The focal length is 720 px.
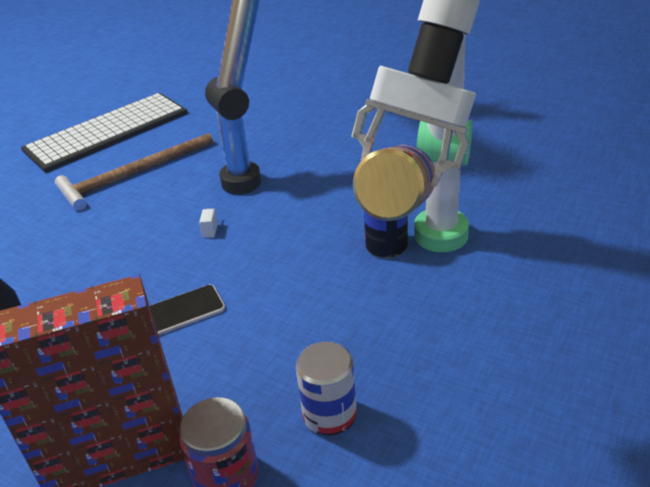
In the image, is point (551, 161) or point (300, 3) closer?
point (551, 161)

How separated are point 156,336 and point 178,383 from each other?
0.845 ft

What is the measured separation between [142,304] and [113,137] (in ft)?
3.05

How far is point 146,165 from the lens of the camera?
4.962 ft

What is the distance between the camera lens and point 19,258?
51.86 inches

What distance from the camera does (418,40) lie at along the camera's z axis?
0.75 metres

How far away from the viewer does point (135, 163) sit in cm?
150.4

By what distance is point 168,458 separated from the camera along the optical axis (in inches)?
36.91

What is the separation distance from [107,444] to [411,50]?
136.2 cm

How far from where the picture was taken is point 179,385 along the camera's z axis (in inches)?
41.43

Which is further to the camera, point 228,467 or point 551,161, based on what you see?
point 551,161

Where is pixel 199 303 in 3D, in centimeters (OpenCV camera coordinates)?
(-20.4, 9.7, 117.6)

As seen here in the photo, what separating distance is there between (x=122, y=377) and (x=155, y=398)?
2.26 inches

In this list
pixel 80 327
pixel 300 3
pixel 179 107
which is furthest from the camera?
pixel 300 3

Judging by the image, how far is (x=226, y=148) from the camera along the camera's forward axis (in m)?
1.39

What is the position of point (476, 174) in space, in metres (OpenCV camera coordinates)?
(0.300, -0.137, 1.428)

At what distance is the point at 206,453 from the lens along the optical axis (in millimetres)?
834

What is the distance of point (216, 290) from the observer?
1.20m

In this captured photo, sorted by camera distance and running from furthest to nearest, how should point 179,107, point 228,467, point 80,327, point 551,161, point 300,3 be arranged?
point 300,3, point 179,107, point 551,161, point 228,467, point 80,327

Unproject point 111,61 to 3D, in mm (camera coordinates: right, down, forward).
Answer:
(-587, -502, 1989)

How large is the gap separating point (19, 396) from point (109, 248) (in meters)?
0.55

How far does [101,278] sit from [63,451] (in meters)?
0.44

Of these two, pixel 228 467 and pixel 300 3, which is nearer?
pixel 228 467
